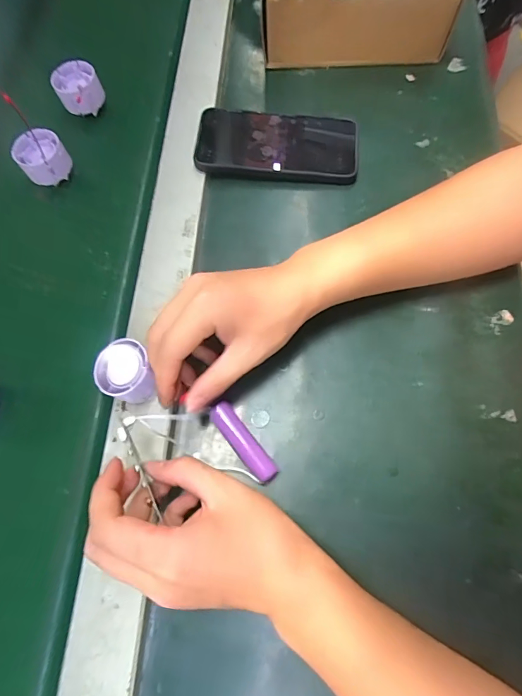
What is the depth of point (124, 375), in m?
0.302
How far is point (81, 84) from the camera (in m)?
0.416
